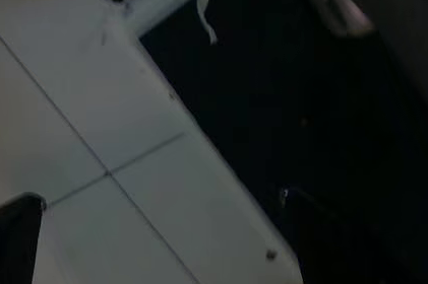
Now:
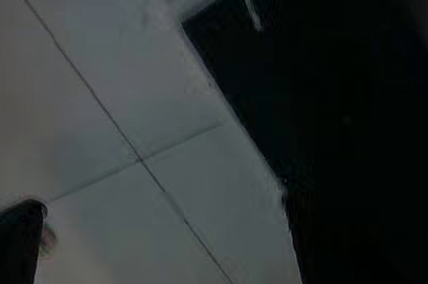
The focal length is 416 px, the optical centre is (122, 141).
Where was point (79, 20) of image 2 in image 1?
[42, 38]
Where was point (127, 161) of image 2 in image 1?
[96, 176]
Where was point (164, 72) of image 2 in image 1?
[127, 86]
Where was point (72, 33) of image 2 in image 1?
[36, 52]
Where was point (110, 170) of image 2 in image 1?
[80, 189]
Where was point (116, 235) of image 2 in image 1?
[90, 256]
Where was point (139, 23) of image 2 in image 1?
[100, 39]
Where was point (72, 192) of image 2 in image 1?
hidden
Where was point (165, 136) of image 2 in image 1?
[132, 151]
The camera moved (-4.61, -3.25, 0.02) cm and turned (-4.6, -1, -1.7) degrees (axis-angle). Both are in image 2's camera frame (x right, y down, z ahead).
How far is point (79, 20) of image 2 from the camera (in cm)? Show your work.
In image 1: (42, 38)
Lens distortion: small
With the camera's turn undone = (42, 38) rotated by (4.6, 1, 1.7) degrees = (51, 0)
Parallax in x = 51 − 79 = -28 px
Pixels from centre = 51 − 122 = -71 px
Depth = (focal length × move right − pixels from centre × move ahead) ÷ parallax = (416 × (-4.61) − (-71) × 0.02) ÷ (-28) = (-1917.76 − (-1.42)) ÷ (-28) = -1916.34 ÷ (-28) = 68.4 cm
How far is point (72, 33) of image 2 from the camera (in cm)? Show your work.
In image 1: (36, 52)
Lens distortion: small
With the camera's turn undone = (36, 52) rotated by (4.6, 1, 1.7) degrees = (45, 14)
Parallax in x = 45 − 72 = -27 px
Pixels from centre = 45 − 122 = -77 px
Depth = (focal length × move right − pixels from centre × move ahead) ÷ parallax = (416 × (-4.61) − (-77) × 0.02) ÷ (-27) = (-1917.76 − (-1.54)) ÷ (-27) = -1916.22 ÷ (-27) = 71.0 cm
